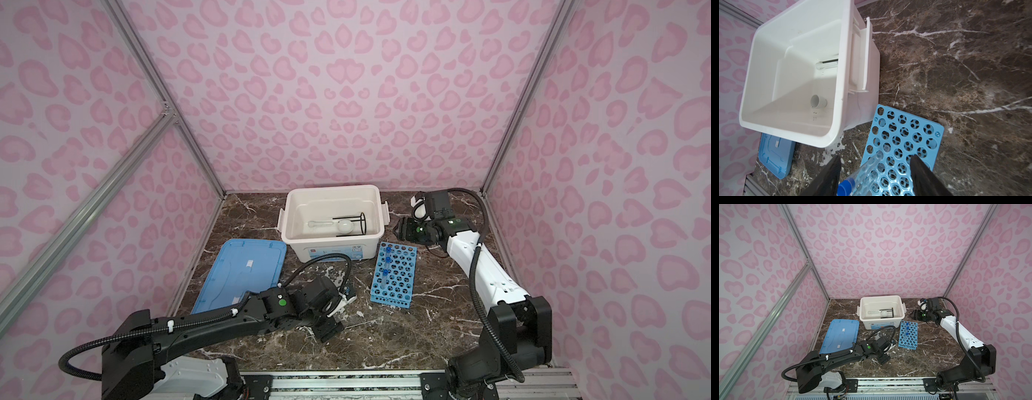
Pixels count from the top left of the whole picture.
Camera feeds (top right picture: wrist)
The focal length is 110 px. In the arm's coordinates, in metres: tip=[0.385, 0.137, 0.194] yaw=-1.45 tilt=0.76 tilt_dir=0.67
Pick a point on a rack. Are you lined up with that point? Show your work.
Rack: pixel (905, 135)
Going straight down, the gripper lands at: (903, 137)
Offset right in the picture ≈ 0.003 m
Offset up in the picture ≈ 0.003 m
Picture right, in the arm's axes = (cos(yaw), sin(yaw)) = (cos(-1.45), sin(-1.45)) = (0.121, -0.993)
Picture up, in the arm's axes = (-sin(yaw), cos(yaw)) = (0.993, 0.121)
Move = offset right · picture right + offset up · picture up = 0.003 · (0.121, -0.993) + 0.003 · (0.993, 0.121) = (0.003, -0.003) m
Target = tip + move = (0.385, 0.137) + (0.003, -0.003) = (0.388, 0.134) m
Length of the move = √(0.003² + (-0.003)²) = 0.004 m
Lined up (within 0.02 m)? 0.004 < 0.02, so yes
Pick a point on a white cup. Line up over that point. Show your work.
White cup: pixel (818, 101)
Going straight down, the gripper lands at: (903, 137)
Offset right in the picture ≈ -0.266 m
Offset up in the picture ≈ 0.083 m
Picture right, in the arm's axes = (cos(yaw), sin(yaw)) = (cos(-1.45), sin(-1.45)) = (0.121, -0.993)
Picture up, in the arm's axes = (-sin(yaw), cos(yaw)) = (0.993, 0.121)
Move = offset right · picture right + offset up · picture up = -0.266 · (0.121, -0.993) + 0.083 · (0.993, 0.121) = (0.050, 0.274) m
Target = tip + move = (0.385, 0.137) + (0.050, 0.274) = (0.435, 0.411) m
Length of the move = √(0.050² + 0.274²) = 0.279 m
Lined up before moving (within 0.02 m)? 0.279 ≥ 0.02, so no
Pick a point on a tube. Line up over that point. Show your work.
Tube: pixel (865, 169)
Going straight down, the gripper lands at: (903, 137)
Offset right in the picture ≈ -0.045 m
Offset up in the picture ≈ -0.037 m
Picture right, in the arm's axes = (cos(yaw), sin(yaw)) = (cos(-1.45), sin(-1.45)) = (0.121, -0.993)
Picture up, in the arm's axes = (-sin(yaw), cos(yaw)) = (0.993, 0.121)
Move = offset right · picture right + offset up · picture up = -0.045 · (0.121, -0.993) + (-0.037) · (0.993, 0.121) = (-0.042, 0.040) m
Target = tip + move = (0.385, 0.137) + (-0.042, 0.040) = (0.343, 0.177) m
Length of the move = √((-0.042)² + 0.040²) = 0.058 m
Lined up before moving (within 0.02 m)? 0.058 ≥ 0.02, so no
